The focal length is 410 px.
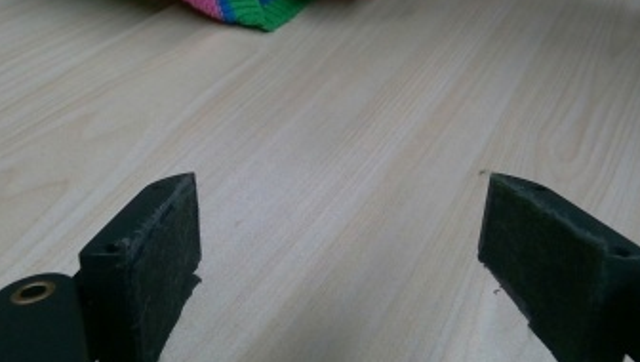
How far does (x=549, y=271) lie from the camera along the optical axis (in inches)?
3.17

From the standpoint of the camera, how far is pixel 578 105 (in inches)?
8.83

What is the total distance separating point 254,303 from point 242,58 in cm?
12.9

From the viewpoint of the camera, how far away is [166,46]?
8.40 inches

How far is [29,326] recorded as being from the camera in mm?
56

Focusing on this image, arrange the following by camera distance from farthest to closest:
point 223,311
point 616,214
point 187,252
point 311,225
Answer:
point 616,214 → point 311,225 → point 223,311 → point 187,252

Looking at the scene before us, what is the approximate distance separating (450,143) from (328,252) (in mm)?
83

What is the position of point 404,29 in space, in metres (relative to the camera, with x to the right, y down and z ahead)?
(0.050, -0.090, 0.244)

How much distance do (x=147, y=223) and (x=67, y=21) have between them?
20.2cm

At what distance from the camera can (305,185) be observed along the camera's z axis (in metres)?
0.176

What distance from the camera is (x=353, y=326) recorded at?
146 mm

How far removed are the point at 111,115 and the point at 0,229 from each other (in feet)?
0.211

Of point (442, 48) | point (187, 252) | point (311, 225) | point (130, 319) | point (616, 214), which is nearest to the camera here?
point (130, 319)

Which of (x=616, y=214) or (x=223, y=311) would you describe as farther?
(x=616, y=214)

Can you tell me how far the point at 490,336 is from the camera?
0.492 ft

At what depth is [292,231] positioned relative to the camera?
16.4 centimetres

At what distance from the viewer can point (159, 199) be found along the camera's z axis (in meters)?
0.081

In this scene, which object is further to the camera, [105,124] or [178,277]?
[105,124]

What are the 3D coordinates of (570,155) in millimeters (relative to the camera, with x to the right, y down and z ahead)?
(121, -13, 203)

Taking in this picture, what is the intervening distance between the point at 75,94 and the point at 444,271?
182mm

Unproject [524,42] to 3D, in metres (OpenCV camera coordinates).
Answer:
(0.123, -0.083, 0.250)
